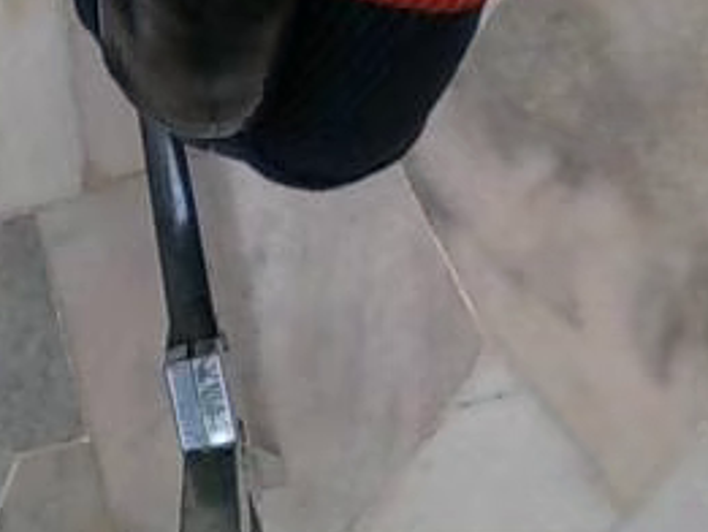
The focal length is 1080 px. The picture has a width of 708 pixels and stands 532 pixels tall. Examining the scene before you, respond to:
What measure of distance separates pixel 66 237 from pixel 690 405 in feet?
1.454

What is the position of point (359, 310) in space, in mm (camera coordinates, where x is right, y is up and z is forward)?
(1, -28, 729)

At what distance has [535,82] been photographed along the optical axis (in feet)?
2.269

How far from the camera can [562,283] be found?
0.742 metres

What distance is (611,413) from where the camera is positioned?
2.566ft

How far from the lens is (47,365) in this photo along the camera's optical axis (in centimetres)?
71.5

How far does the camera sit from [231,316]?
720mm

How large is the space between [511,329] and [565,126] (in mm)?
142

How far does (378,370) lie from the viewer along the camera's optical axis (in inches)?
29.39

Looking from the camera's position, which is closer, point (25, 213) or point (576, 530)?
point (25, 213)

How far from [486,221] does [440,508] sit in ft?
0.701

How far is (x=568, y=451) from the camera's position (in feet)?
2.586

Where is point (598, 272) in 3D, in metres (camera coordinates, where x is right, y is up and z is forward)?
(0.160, -0.003, 0.743)

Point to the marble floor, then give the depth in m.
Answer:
(671, 405), 0.786 m

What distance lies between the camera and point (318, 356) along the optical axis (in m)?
0.737

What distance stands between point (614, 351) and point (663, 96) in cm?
17.7

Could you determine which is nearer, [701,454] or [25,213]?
[25,213]
